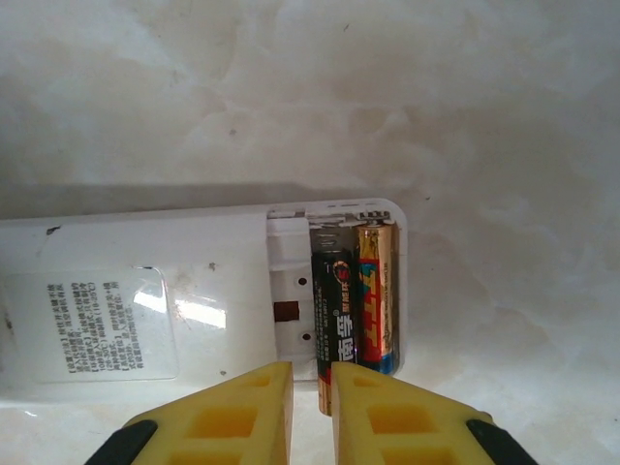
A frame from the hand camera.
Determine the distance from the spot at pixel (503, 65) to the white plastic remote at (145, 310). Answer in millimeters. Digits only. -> 110
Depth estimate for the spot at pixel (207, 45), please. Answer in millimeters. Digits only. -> 98
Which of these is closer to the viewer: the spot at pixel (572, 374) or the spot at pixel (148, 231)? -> spot at pixel (148, 231)
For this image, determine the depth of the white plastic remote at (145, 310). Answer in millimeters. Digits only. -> 96
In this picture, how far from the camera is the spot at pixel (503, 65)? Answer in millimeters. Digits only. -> 96
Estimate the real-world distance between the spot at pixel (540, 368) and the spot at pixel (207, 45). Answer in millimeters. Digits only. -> 133
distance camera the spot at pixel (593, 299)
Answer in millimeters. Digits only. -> 110
